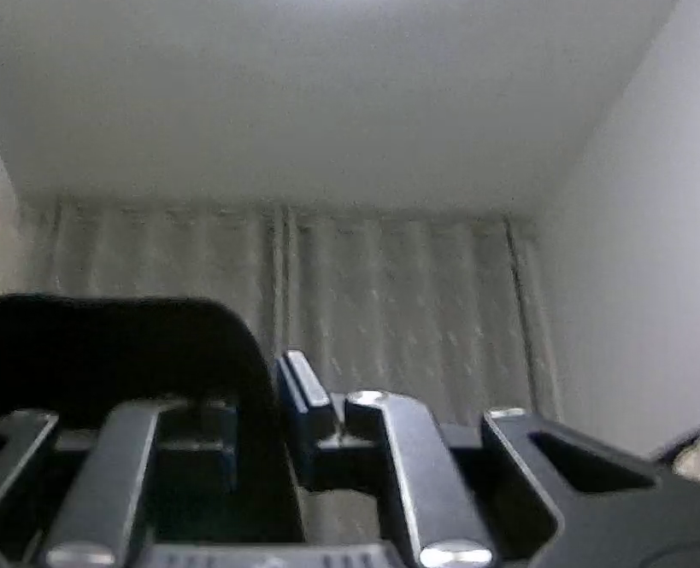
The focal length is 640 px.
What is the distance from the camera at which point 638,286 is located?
2.45m

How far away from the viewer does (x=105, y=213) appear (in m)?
3.10

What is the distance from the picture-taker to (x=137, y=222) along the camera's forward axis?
10.159ft

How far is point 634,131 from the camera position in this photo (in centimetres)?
254.1

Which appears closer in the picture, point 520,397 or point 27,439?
point 27,439

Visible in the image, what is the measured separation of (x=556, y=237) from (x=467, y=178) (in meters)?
0.57

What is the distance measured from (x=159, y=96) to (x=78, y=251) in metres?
0.96

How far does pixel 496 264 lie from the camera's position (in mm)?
3311

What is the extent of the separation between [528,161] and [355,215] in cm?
93.7

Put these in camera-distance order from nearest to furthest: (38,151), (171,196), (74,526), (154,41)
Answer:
(74,526), (154,41), (38,151), (171,196)

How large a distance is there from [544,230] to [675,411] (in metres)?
1.44

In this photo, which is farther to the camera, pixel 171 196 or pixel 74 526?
pixel 171 196

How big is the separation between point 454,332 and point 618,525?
3069mm

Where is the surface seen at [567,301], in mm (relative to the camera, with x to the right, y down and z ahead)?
(1078, 99, 3029)

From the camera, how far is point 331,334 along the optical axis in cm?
298.4

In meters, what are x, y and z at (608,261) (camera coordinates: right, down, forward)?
(1.161, -0.078, 2.690)

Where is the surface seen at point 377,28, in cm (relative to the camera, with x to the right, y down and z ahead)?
(12.2, -97.1, 230.9)

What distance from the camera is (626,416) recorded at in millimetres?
2436

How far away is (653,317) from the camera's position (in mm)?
2336

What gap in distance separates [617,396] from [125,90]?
244.9cm

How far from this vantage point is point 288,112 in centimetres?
266.7

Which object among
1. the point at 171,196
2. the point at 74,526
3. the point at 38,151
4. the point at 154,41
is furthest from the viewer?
the point at 171,196
